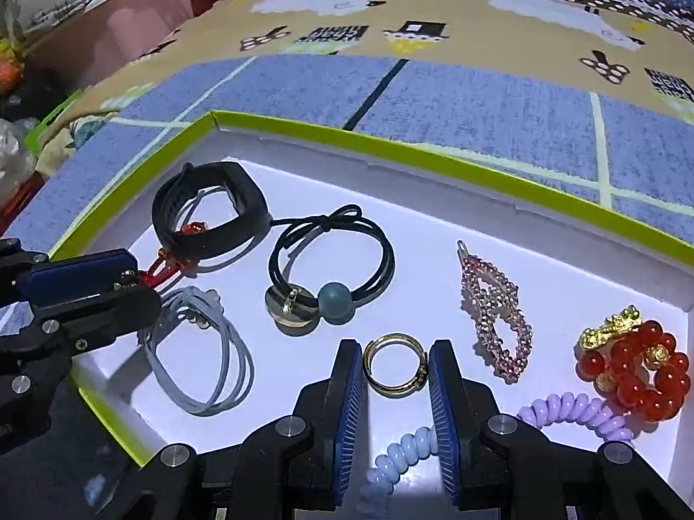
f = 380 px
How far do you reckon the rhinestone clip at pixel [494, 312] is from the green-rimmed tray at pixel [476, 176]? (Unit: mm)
Approximately 56 millimeters.
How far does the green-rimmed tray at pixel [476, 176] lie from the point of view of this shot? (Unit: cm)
It's roughly 15 centimeters from the lens.
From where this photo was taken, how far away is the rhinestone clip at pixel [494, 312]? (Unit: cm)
Roughly 14 centimeters.
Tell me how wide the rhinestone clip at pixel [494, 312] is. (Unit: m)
Best guess: 0.02 meters.
